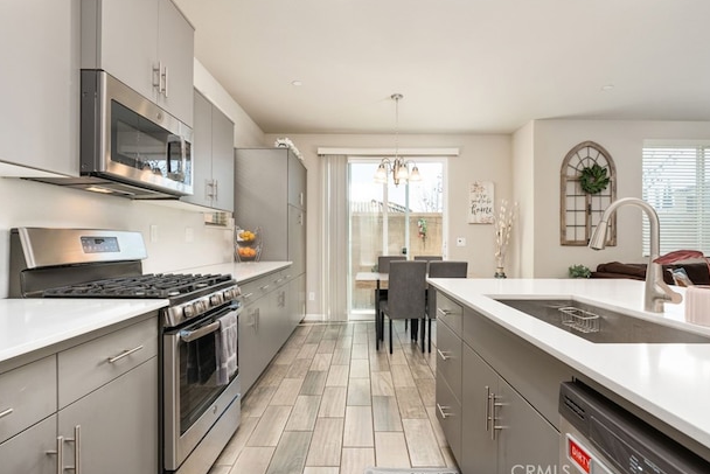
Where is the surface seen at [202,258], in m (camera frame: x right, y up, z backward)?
(-1.34, -0.19, -3.20)

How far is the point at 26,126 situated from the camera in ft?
3.94

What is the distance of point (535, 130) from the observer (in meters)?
4.57

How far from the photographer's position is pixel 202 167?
2.61 m

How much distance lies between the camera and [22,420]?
87 centimetres

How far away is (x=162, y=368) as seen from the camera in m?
1.44

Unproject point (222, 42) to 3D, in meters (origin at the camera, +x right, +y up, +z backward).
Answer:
(-1.02, 1.50, -2.78)

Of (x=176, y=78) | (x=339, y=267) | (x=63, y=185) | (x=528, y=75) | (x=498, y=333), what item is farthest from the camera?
(x=339, y=267)

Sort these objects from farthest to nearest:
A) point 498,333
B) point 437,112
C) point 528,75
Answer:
point 437,112 > point 528,75 > point 498,333

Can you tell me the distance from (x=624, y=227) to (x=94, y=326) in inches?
217

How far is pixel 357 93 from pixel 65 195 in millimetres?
2758

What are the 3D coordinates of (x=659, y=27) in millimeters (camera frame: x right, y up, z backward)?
(2203, 1518, -2548)

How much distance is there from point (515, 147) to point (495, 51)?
2.50 m

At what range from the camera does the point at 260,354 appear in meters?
2.86

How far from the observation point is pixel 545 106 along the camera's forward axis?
161 inches

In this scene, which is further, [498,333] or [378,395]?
[378,395]

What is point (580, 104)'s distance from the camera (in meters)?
4.01

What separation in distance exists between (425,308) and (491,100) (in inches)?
93.7

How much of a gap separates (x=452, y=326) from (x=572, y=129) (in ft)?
13.2

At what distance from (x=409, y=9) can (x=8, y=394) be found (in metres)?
2.66

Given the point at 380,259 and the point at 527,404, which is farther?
the point at 380,259

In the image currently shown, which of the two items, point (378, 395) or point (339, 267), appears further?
point (339, 267)

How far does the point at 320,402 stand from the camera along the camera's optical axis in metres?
2.60
